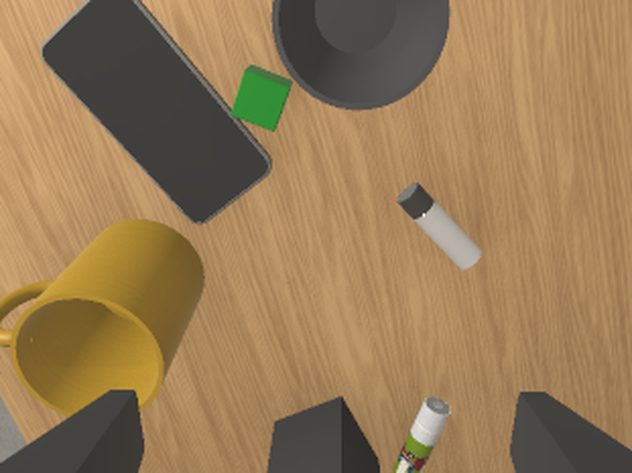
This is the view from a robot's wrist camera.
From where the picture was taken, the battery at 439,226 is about 387 millimeters away.
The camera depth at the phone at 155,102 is 374 millimeters.
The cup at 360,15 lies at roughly 353 millimeters from the camera.
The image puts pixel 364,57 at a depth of 348 millimeters.
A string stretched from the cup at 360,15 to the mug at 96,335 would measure 267 millimeters.
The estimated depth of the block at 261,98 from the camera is 351 millimeters.
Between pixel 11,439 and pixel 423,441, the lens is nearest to pixel 423,441.
